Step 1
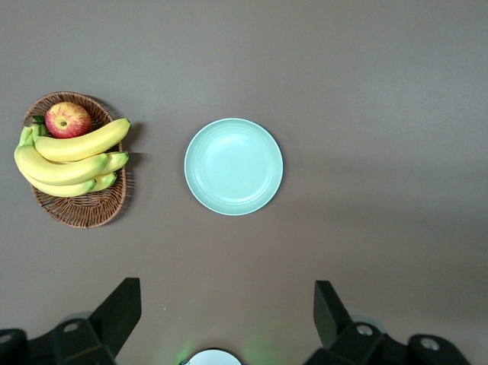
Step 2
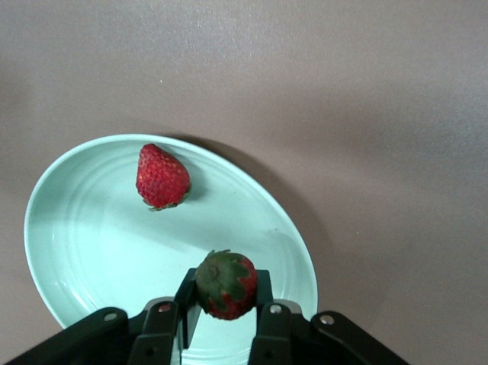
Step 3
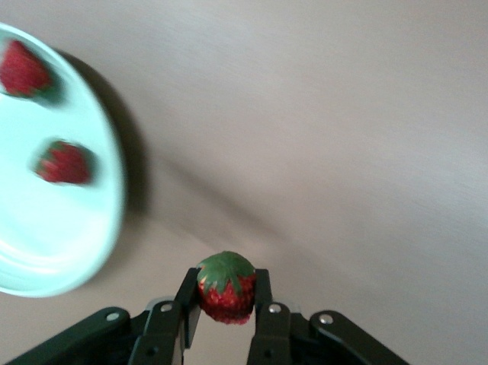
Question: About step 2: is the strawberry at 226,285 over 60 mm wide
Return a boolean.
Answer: False

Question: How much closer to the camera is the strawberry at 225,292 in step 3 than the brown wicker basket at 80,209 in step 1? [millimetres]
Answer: 505 mm

